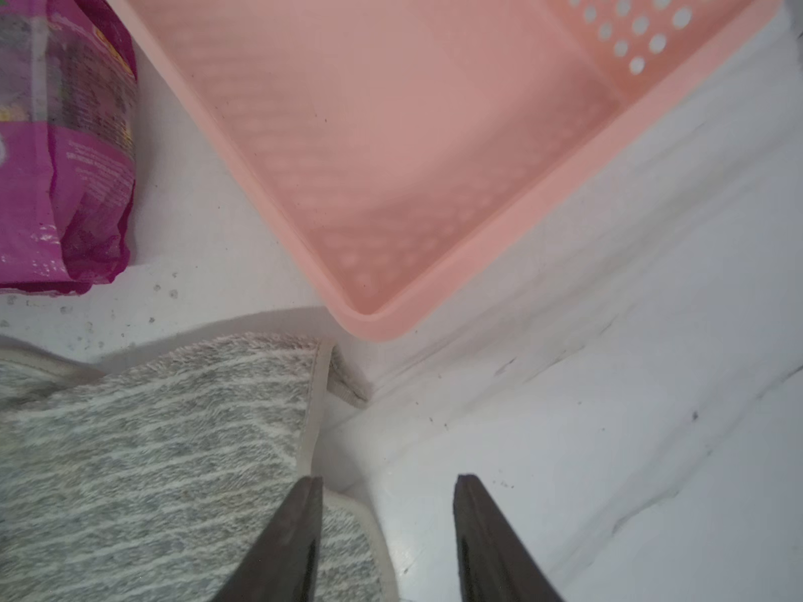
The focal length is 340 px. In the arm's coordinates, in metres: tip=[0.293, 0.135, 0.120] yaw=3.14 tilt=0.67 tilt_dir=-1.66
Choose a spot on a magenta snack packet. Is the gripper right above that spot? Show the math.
Magenta snack packet: pixel (28, 86)
Where the gripper would land: (381, 433)
Error right in the image ≈ -0.170 m
Error up in the image ≈ 0.154 m
Image right, in the arm's axes = (cos(yaw), sin(yaw)) = (cos(3.14), sin(3.14)) = (-1.000, 0.002)
Image up, in the arm's axes = (-sin(yaw), cos(yaw)) = (-0.002, -1.000)
Move = error right × image right + error up × image up = -0.170 × (-1.000, 0.002) + 0.154 × (-0.002, -1.000) = (0.170, -0.154) m
Goal = tip + move = (0.293, 0.135) + (0.170, -0.154) = (0.463, -0.019) m
Length of the move = √(0.170² + (-0.154)²) = 0.229 m
Lined up (within 0.02 m)? 0.229 ≥ 0.02, so no
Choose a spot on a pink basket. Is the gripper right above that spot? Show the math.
Pink basket: pixel (403, 126)
Where the gripper would land: (381, 433)
Error right in the image ≈ 0.012 m
Error up in the image ≈ 0.181 m
Image right, in the arm's axes = (cos(yaw), sin(yaw)) = (cos(3.14), sin(3.14)) = (-1.000, 0.002)
Image up, in the arm's axes = (-sin(yaw), cos(yaw)) = (-0.002, -1.000)
Move = error right × image right + error up × image up = 0.012 × (-1.000, 0.002) + 0.181 × (-0.002, -1.000) = (-0.012, -0.181) m
Goal = tip + move = (0.293, 0.135) + (-0.012, -0.181) = (0.281, -0.046) m
Length of the move = √((-0.012)² + (-0.181)²) = 0.181 m
Lined up (within 0.02 m)? 0.181 ≥ 0.02, so no
